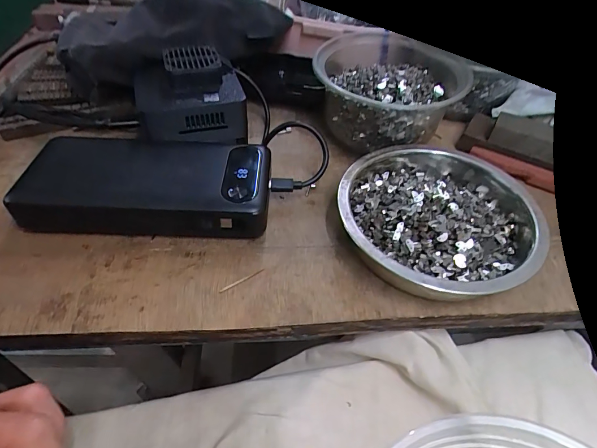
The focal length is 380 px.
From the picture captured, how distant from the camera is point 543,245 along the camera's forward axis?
0.710 ft

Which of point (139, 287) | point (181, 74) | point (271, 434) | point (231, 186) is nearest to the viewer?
point (271, 434)

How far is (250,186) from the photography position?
9.34 inches

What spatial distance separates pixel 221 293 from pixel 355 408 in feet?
0.322

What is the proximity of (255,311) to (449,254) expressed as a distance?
0.111 metres

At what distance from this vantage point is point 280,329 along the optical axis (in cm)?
20.9

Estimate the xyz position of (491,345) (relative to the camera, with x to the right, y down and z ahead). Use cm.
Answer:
(12.2, 7.7, 24.1)

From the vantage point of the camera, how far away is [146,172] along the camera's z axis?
247 millimetres

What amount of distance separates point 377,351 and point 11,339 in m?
0.200

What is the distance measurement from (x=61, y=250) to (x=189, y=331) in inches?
4.01

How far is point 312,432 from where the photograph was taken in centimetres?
19.5

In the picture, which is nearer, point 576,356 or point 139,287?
point 139,287

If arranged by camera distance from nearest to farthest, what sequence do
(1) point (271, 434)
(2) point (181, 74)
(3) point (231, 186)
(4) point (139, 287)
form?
(1) point (271, 434)
(4) point (139, 287)
(3) point (231, 186)
(2) point (181, 74)

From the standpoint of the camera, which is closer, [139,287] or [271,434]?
[271,434]

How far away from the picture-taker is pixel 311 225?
0.256 m

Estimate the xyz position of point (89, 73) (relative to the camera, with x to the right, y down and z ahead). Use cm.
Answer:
(-16.3, -11.7, 29.6)

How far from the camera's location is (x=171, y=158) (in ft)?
0.858

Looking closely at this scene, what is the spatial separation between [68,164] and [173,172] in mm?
65

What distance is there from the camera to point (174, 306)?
0.210 metres

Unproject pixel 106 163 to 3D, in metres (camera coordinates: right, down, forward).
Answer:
(-0.122, -0.038, 0.242)

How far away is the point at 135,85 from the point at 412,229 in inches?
9.54

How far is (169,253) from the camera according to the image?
23.5cm

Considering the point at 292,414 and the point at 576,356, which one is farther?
the point at 576,356
